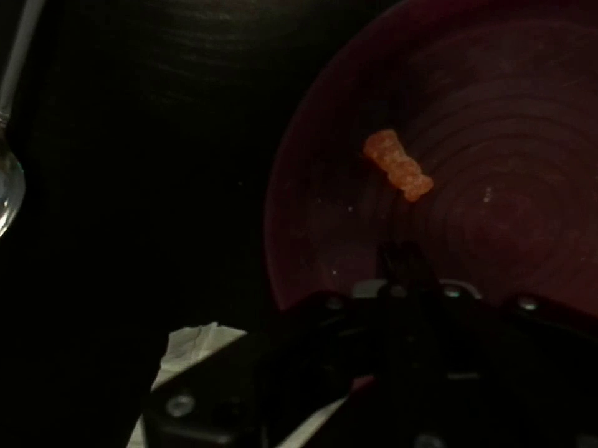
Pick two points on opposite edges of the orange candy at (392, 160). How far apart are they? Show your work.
True span ≈ 3.2 cm
Edge pixels: (372, 134), (421, 197)
Span in pixels = √((421 − 372)² + (197 − 134)²) = 80 px
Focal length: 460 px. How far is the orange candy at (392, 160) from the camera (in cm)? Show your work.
Distance = focal length × true span / span in pixels = 460 × 3.2 / 80 = 18.4 cm
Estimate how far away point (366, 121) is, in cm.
17.5
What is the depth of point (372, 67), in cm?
16.8
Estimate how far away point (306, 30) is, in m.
0.167
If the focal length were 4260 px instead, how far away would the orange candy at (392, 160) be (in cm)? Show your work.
Distance = focal length × true span / span in pixels = 4260 × 3.2 / 80 = 170.4 cm
